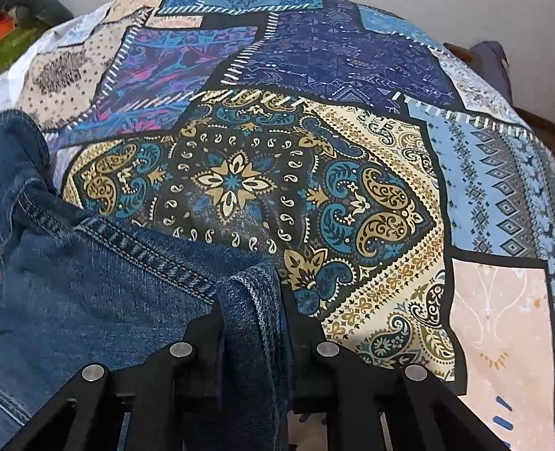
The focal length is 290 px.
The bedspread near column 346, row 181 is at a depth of 15.3cm.
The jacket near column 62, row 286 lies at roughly 11.5cm from the camera.
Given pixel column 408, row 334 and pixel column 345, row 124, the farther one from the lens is pixel column 345, row 124.
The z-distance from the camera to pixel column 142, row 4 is 34.0cm.
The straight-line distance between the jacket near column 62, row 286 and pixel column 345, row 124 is 19.1cm.
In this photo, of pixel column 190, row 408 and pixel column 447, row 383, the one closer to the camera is pixel column 190, row 408.
